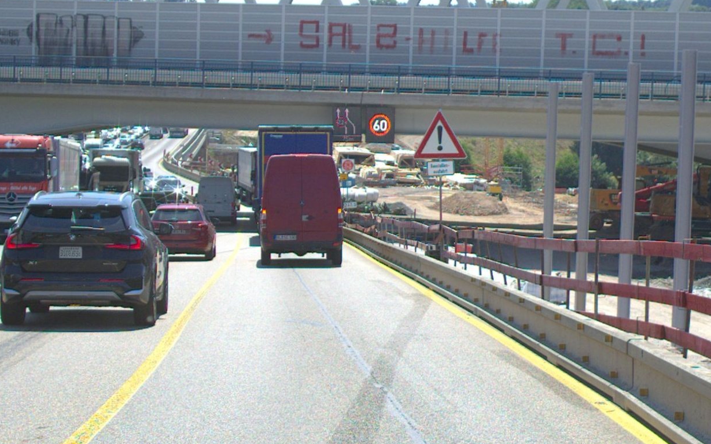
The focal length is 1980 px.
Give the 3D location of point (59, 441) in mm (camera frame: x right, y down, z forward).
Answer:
(-1859, 1373, 12493)

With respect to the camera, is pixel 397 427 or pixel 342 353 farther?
pixel 342 353

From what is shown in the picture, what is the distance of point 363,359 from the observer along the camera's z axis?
747 inches

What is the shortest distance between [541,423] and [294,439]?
2.00m

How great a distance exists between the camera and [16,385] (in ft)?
53.3

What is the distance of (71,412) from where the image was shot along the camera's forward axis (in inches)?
561

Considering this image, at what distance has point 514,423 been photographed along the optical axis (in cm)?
1373

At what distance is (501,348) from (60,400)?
6.65 metres

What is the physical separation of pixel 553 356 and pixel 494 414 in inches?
205

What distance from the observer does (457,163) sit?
42.4 meters

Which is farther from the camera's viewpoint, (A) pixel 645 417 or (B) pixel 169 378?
(B) pixel 169 378

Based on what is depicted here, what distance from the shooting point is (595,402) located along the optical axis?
1502cm

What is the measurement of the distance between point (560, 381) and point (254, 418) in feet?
12.3

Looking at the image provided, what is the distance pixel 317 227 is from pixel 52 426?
32.8 m

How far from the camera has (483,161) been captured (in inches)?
1668

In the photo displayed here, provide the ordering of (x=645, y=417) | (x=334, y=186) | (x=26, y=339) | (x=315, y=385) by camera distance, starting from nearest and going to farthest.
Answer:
(x=645, y=417)
(x=315, y=385)
(x=26, y=339)
(x=334, y=186)

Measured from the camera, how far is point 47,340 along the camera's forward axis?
21121 millimetres

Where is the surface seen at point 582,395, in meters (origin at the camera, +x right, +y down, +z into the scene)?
(1.81, 1.37, 15.72)

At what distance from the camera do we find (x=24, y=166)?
231 feet

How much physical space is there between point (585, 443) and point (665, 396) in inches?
41.2

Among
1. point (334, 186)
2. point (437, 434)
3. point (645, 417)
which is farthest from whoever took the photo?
point (334, 186)

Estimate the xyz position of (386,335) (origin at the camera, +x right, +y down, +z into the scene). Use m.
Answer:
(0.35, 1.28, 22.62)

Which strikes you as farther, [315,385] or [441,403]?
[315,385]
